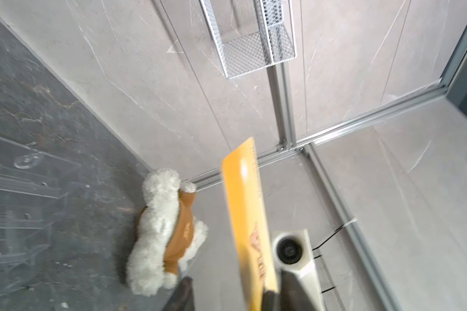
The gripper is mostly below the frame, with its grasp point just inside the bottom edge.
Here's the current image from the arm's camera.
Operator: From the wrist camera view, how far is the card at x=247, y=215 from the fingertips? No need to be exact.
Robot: I'd put it at 3 cm.
